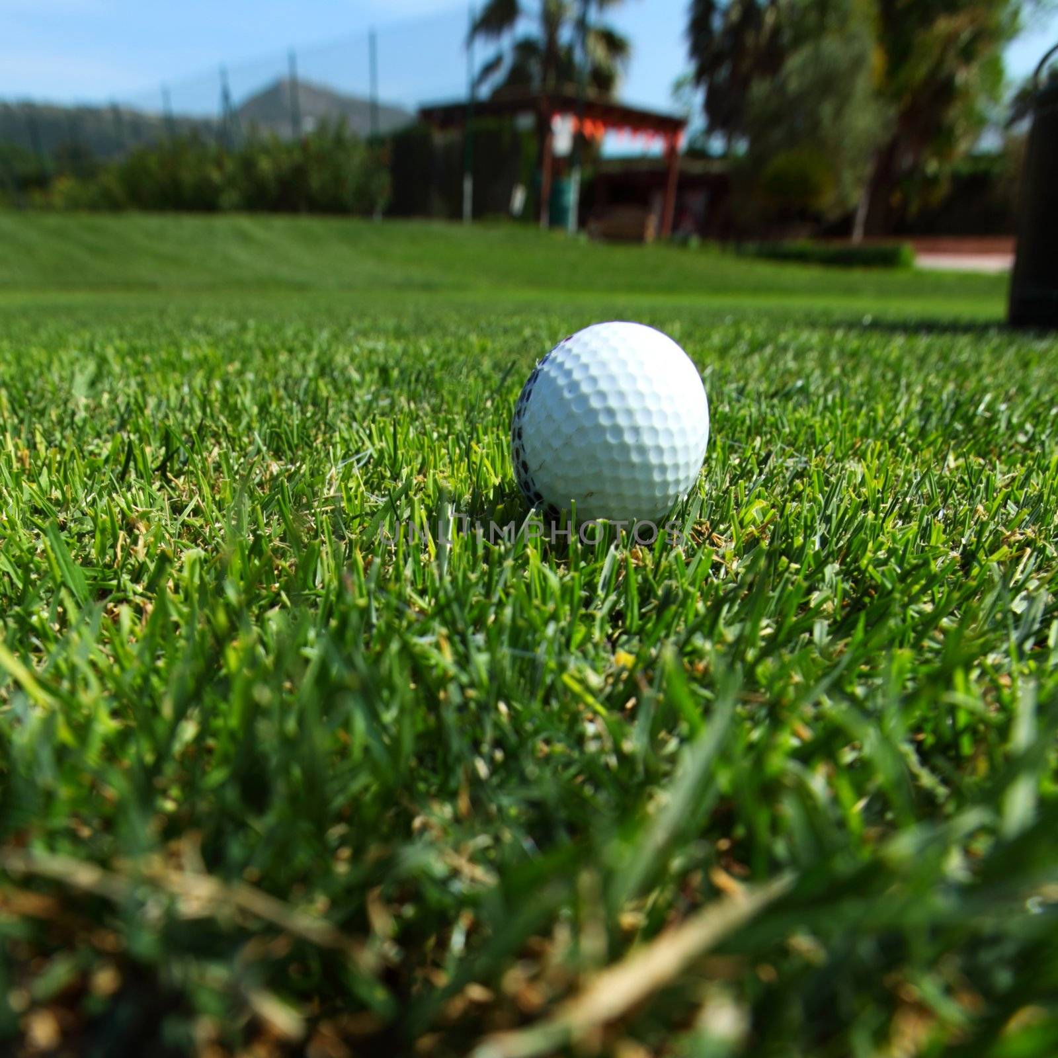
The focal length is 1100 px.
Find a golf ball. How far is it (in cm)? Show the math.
Position in the image: (611, 424)
Edge pixels: (534, 505), (682, 350)
Size in the image = √((682 - 534)² + (505 - 350)²) = 214 px
Actual size ≈ 4.3 cm
Depth = focal length · actual size / size in the image = 1100 · 4.3 / 214 = 22.1 cm
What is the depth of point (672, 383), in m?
0.22
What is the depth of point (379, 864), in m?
0.20
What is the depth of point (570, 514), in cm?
21.9
